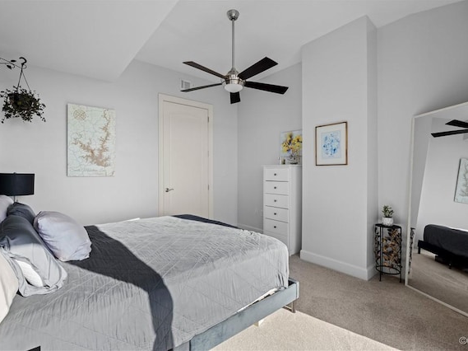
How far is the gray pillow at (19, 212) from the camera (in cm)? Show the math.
Edge pixels: (7, 207), (35, 216)
Real span ≈ 20.7 cm
Apparent span = √((35 - 7)² + (216 - 207)²) = 29 px
Focal length ≈ 260 px
Distance from the camera = focal length × real span / apparent span = 260 × 20.7 / 29 = 185.6 cm
